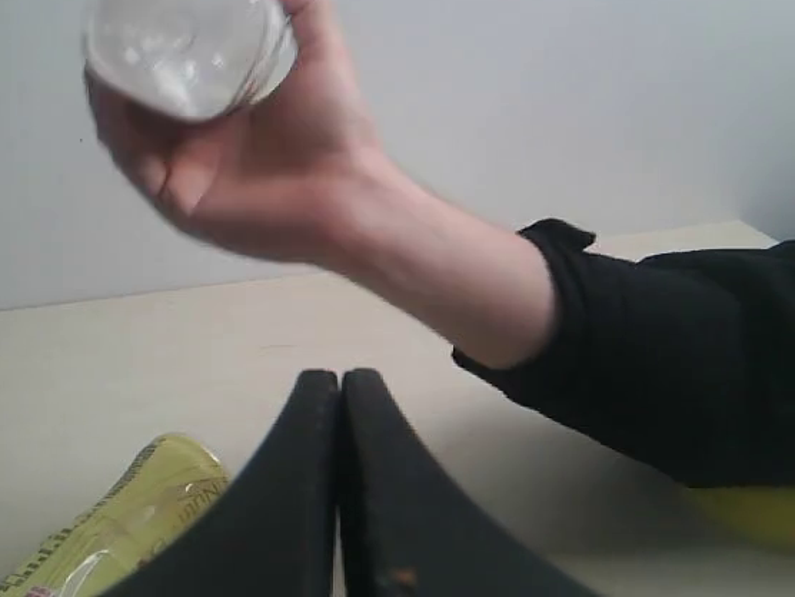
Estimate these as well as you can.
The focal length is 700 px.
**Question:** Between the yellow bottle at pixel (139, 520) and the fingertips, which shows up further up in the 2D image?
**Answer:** In the 2D image, the fingertips appear further up.

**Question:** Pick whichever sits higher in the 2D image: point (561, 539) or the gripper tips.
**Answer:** In the 2D image, the gripper tips appear higher than point (561, 539).

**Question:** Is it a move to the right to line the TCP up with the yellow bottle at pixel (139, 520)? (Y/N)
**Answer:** N

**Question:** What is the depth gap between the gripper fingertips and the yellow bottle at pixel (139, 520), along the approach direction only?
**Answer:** Around 17.3 cm forward.

